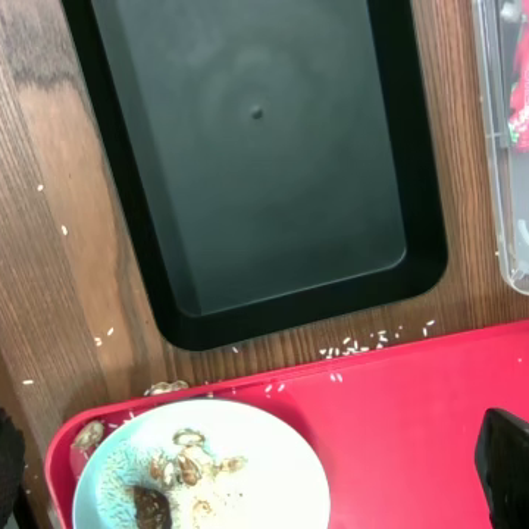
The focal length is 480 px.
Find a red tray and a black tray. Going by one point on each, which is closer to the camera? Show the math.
Red tray: pixel (384, 406), depth ≈ 36.1 cm
Black tray: pixel (256, 94), depth ≈ 30.8 cm
Comparison: 30.8 < 36.1
Closer to the camera: black tray
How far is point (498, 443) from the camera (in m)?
0.087
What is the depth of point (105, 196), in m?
0.315
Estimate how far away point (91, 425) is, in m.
0.338
